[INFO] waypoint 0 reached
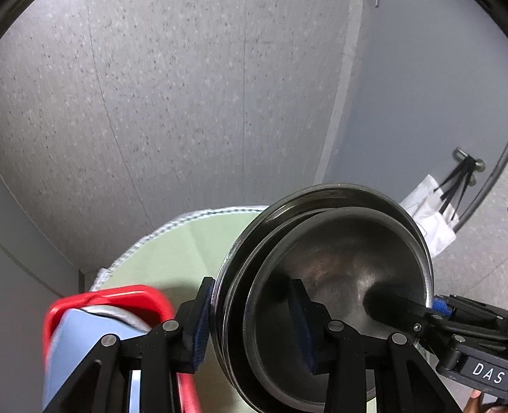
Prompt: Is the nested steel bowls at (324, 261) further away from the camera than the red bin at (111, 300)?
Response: no

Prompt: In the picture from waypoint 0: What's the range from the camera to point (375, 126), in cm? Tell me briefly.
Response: Close to 92.3 centimeters.

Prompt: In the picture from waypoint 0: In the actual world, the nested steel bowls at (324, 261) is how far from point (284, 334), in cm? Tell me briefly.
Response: I get 5.2 centimeters.

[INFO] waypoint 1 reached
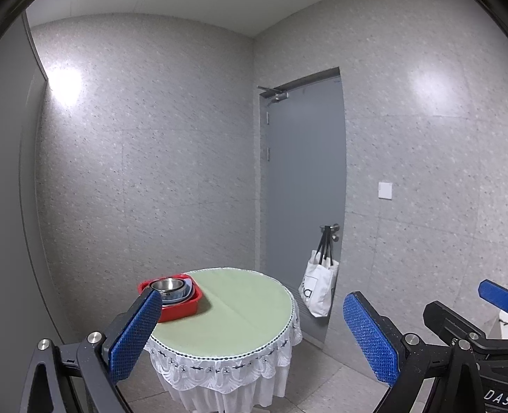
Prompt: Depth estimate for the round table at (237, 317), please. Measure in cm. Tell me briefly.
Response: It's about 63.1 centimeters away.

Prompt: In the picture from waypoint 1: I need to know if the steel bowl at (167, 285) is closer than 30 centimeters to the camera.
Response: no

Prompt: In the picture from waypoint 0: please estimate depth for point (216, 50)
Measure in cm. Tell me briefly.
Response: Close to 60.3 centimeters.

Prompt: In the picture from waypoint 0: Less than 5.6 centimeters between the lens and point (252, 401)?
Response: no

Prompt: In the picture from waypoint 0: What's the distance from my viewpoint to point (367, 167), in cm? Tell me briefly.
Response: It's about 107.2 centimeters away.

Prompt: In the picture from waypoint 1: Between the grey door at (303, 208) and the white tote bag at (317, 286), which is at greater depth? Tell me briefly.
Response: The grey door is the farther one.

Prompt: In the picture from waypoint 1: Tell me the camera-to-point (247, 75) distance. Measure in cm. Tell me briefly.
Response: 186.3 centimeters.

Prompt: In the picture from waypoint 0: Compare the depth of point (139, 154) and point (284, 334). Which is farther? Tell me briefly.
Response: Point (139, 154), it's more distant.

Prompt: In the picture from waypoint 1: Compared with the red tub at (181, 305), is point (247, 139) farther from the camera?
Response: yes

